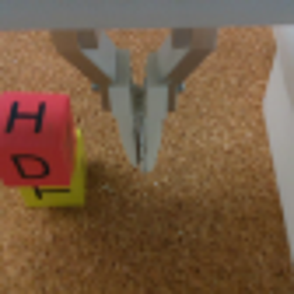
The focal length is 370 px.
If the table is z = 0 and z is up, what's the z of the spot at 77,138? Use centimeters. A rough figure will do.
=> 3 centimetres
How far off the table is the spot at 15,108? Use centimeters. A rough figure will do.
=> 7 centimetres
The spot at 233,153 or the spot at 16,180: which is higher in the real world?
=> the spot at 16,180
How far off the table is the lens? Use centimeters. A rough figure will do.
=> 20 centimetres
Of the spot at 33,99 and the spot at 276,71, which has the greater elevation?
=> the spot at 33,99
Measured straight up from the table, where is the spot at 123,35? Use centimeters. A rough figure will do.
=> 0 centimetres
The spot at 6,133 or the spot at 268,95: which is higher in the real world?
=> the spot at 6,133
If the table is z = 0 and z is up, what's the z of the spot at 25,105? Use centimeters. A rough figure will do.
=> 7 centimetres
